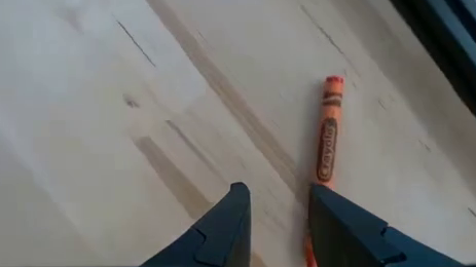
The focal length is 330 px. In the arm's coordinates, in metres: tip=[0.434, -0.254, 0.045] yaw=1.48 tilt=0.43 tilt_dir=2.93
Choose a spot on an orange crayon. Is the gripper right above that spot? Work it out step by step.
Orange crayon: pixel (332, 92)
Where the gripper would land: (270, 186)
Offset right in the picture ≈ 0.028 m
Offset up in the picture ≈ 0.044 m
Picture right, in the arm's axes = (cos(yaw), sin(yaw)) = (cos(1.48), sin(1.48)) = (0.091, 0.996)
Picture up, in the arm's axes = (-sin(yaw), cos(yaw)) = (-0.996, 0.091)
Move = offset right × picture right + offset up × picture up = 0.028 × (0.091, 0.996) + 0.044 × (-0.996, 0.091) = (-0.041, 0.032) m
Goal = tip + move = (0.434, -0.254) + (-0.041, 0.032) = (0.393, -0.222) m
Length of the move = √((-0.041)² + 0.032²) = 0.052 m
Lined up (within 0.02 m)? 0.052 ≥ 0.02, so no
